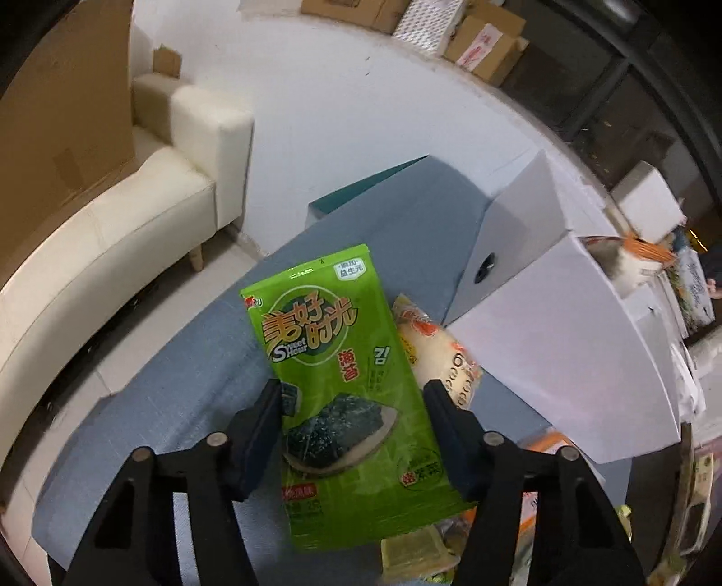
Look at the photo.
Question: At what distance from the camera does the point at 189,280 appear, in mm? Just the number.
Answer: 756

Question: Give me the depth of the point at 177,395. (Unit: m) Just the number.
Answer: 0.12

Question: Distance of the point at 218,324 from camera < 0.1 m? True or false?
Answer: False

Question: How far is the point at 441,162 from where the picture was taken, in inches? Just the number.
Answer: 13

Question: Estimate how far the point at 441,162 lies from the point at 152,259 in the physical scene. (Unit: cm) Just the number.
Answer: 62

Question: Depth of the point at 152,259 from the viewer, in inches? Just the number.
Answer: 20

